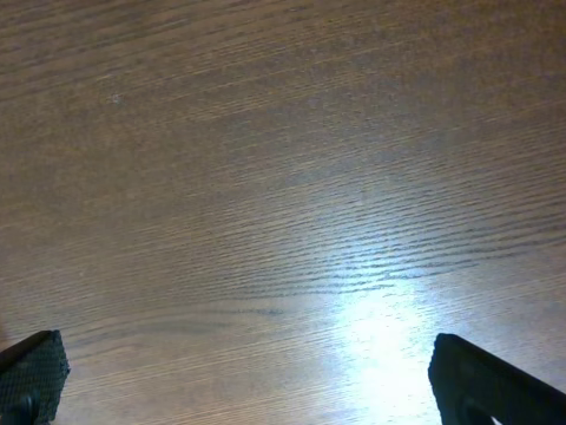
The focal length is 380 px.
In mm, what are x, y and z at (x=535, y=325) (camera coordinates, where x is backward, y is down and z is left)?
(-290, 80, -179)

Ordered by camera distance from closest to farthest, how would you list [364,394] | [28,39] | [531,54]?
[28,39], [531,54], [364,394]

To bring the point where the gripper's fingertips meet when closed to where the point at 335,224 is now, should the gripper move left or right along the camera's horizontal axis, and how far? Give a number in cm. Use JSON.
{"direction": "right", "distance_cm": 4.2}

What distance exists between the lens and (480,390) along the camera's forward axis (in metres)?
0.079

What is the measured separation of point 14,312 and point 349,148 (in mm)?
236

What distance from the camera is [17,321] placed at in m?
0.234

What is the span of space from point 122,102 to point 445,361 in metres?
0.190

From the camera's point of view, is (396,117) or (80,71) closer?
(80,71)

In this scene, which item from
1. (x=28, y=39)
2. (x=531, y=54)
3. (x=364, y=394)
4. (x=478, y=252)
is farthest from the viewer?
(x=364, y=394)

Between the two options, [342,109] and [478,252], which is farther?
[478,252]

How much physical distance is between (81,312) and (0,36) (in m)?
0.167

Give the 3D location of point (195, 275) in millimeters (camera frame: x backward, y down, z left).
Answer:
(-241, 40, 56)

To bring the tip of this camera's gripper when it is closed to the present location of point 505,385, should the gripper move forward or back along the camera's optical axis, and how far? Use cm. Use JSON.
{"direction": "back", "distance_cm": 2.1}

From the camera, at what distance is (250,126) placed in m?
0.215

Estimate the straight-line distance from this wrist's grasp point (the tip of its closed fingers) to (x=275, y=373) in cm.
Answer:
19.7

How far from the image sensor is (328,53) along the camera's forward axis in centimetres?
20.8

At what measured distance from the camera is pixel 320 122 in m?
0.220

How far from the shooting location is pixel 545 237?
266mm

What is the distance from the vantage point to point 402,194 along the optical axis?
0.242 m

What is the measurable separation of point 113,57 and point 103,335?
176 millimetres

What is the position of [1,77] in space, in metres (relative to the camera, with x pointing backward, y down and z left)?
(-0.187, -0.072, 0.149)

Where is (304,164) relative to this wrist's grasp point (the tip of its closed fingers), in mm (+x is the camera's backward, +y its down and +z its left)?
(-132, -62, -22)

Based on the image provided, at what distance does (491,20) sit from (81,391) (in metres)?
0.345

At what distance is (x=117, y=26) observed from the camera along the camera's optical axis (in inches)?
7.40

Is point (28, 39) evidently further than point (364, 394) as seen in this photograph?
No

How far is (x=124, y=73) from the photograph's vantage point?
0.196m

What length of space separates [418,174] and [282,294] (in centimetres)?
11.3
